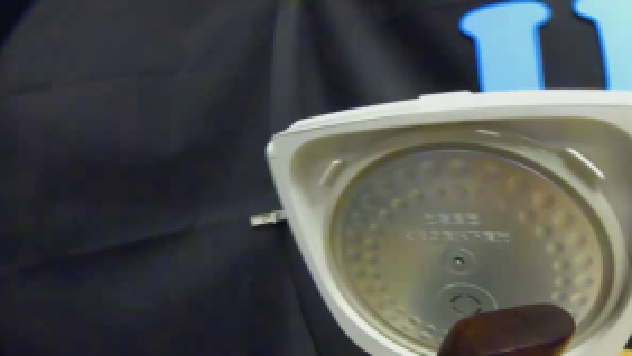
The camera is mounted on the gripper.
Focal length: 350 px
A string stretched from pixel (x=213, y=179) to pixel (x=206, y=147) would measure 92 millimetres.
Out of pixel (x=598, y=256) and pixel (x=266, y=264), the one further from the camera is pixel (x=266, y=264).
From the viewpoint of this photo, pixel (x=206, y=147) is 850 millimetres away.
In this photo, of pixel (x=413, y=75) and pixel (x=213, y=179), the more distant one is pixel (x=213, y=179).
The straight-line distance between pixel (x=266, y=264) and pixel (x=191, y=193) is 303 millimetres.
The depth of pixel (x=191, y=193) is 829 millimetres.
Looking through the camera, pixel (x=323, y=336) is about 894 millimetres away.
